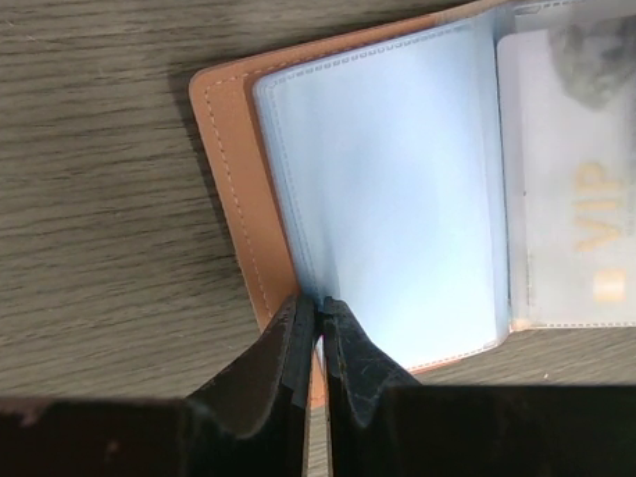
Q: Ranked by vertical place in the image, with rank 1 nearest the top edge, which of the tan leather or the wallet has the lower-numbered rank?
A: the tan leather
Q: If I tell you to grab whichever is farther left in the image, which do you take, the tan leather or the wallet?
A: the tan leather
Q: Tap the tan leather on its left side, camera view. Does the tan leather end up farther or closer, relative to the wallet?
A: closer
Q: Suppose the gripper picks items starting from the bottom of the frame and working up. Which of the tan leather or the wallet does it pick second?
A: the tan leather
